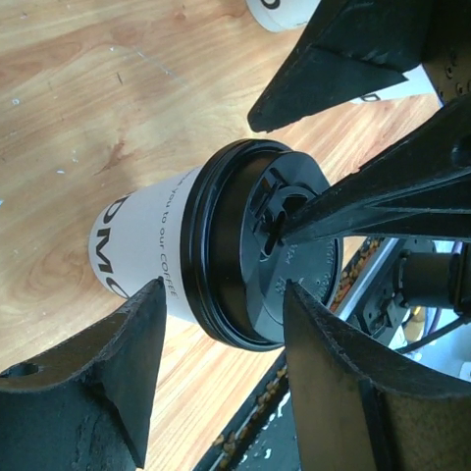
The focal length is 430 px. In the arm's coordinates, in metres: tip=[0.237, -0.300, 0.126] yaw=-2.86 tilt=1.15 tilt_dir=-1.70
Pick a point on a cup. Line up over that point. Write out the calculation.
Cup: at (190, 231)
Spot straight below the gripper: (213, 288)
Error right in the picture ≈ -0.006 m
Error up in the picture ≈ 0.020 m
Picture right, in the arm's axes = (cos(yaw), sin(yaw)) = (cos(-2.86), sin(-2.86)) = (-0.961, -0.278)
Picture up, in the arm's axes = (-sin(yaw), cos(yaw)) = (0.278, -0.961)
Move = error right × picture right + error up × picture up = -0.006 × (-0.961, -0.278) + 0.020 × (0.278, -0.961) = (0.011, -0.018) m
Target = tip + move = (0.237, -0.300) + (0.011, -0.018) = (0.248, -0.318) m
Length of the move = √(0.011² + (-0.018)²) = 0.021 m
Already lined up (within 0.02 m)? 0.021 ≥ 0.02, so no
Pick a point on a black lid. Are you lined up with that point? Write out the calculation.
Black lid: at (256, 182)
Spot straight below the gripper: (213, 288)
Error right in the picture ≈ 0.009 m
Error up in the picture ≈ 0.039 m
Picture right, in the arm's axes = (cos(yaw), sin(yaw)) = (cos(-2.86), sin(-2.86)) = (-0.961, -0.278)
Picture up, in the arm's axes = (-sin(yaw), cos(yaw)) = (0.278, -0.961)
Move = error right × picture right + error up × picture up = 0.009 × (-0.961, -0.278) + 0.039 × (0.278, -0.961) = (0.002, -0.040) m
Target = tip + move = (0.237, -0.300) + (0.002, -0.040) = (0.239, -0.340) m
Length of the move = √(0.002² + (-0.040)²) = 0.040 m
Lined up (within 0.02 m)? 0.040 ≥ 0.02, so no
